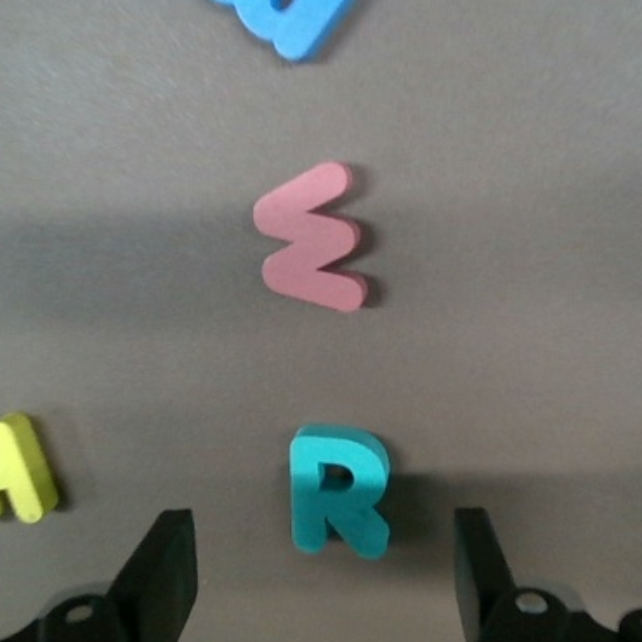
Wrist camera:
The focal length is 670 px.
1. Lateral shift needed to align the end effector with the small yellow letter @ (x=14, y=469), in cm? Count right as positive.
-9.0
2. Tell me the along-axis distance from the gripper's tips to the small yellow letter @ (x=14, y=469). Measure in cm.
2.9
